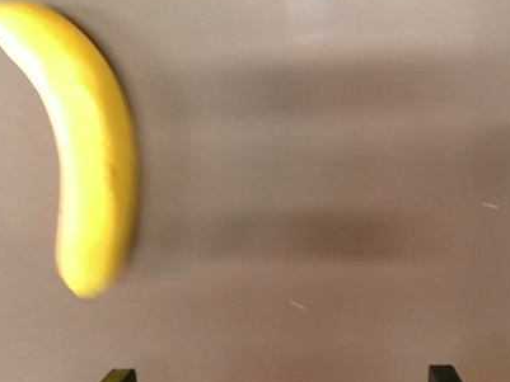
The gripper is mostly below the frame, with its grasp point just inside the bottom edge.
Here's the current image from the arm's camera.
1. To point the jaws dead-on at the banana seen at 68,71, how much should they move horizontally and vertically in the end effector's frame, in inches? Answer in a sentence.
In the gripper's own frame, pointing the fingers straight at the banana seen at 68,71 calls for a shift of 5.0 inches to the left and 4.7 inches up.
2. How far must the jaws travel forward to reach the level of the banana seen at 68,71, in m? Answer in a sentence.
Depth-wise, along the approach, the banana seen at 68,71 lies in front of the fingers by 0.115 meters.
